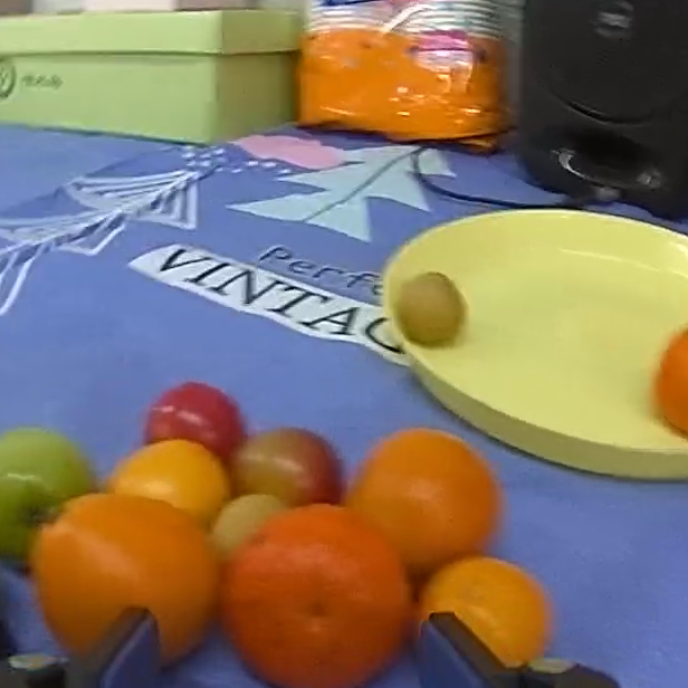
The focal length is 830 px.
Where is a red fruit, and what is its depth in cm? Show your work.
Pixel: (192, 411)
Edges: (152, 408), (244, 430)
Size in the image = √((244 - 152)² + (430 - 408)²) = 95 px
Actual size ≈ 2.9 cm
Distance from the camera = focal length × actual size / size in the image = 830 × 2.9 / 95 = 25.3 cm
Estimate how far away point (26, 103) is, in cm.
62.3
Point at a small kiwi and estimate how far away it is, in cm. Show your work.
Pixel: (428, 305)
Edges: (423, 274), (439, 345)
Size in the image = √((439 - 423)² + (345 - 274)²) = 73 px
Actual size ≈ 2.8 cm
Distance from the camera = focal length × actual size / size in the image = 830 × 2.8 / 73 = 31.8 cm
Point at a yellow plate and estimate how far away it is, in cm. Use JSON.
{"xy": [576, 301], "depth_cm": 35.1}
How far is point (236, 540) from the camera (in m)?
0.202
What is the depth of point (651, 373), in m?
0.303
